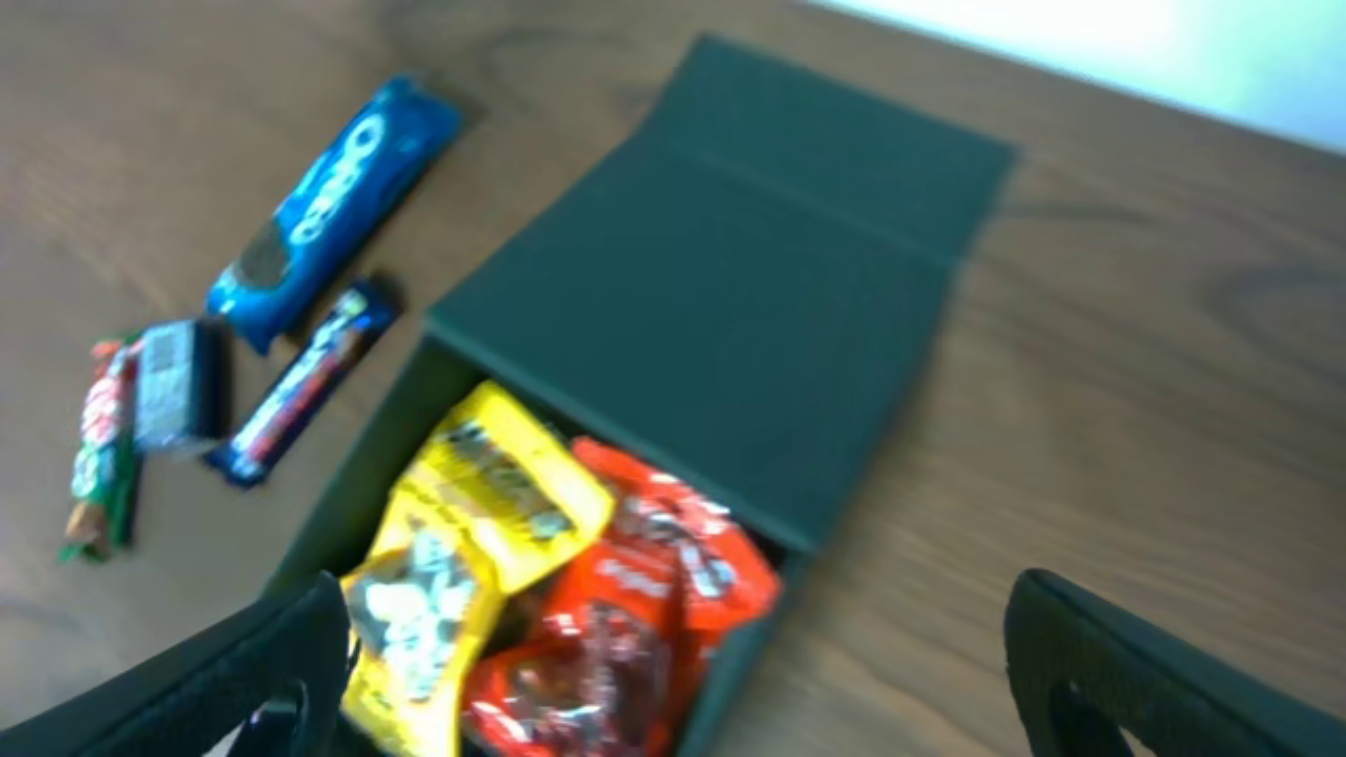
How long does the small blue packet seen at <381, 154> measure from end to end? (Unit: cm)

17.6 cm

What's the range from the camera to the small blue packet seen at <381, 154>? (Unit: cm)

39.9 cm

